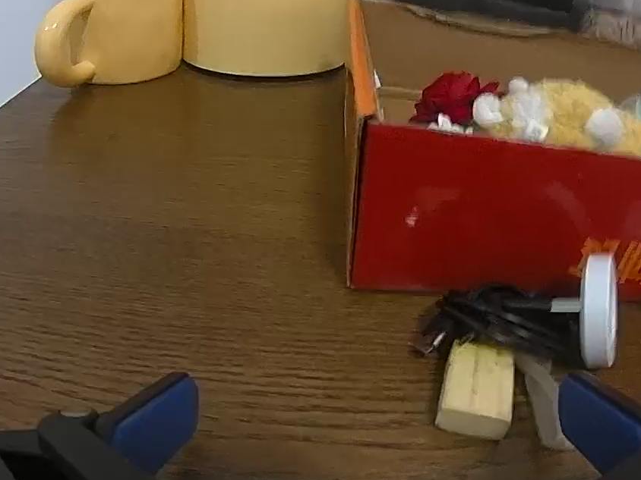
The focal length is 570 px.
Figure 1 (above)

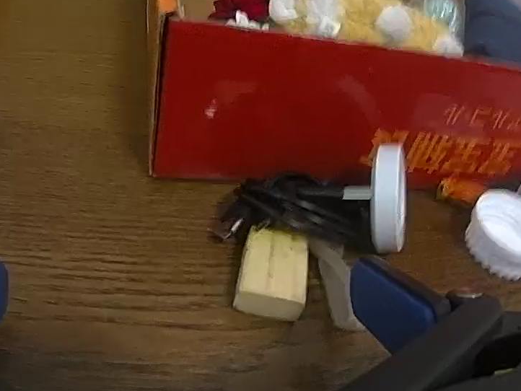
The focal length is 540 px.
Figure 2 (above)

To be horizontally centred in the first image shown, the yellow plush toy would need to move left.
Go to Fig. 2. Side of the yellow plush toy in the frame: right.
